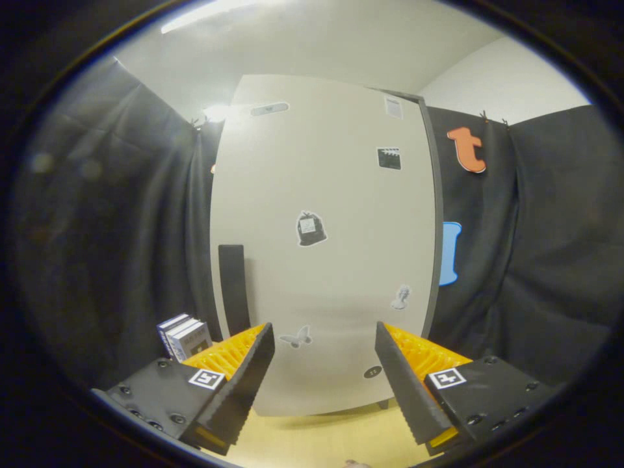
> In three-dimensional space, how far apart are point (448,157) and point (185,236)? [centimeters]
about 126.9cm
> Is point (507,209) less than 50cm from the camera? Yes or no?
no
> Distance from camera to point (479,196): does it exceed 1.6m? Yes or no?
no
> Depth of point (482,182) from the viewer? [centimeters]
about 68.7cm
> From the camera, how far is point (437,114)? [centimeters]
about 71.0cm
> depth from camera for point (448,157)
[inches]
about 28.1in
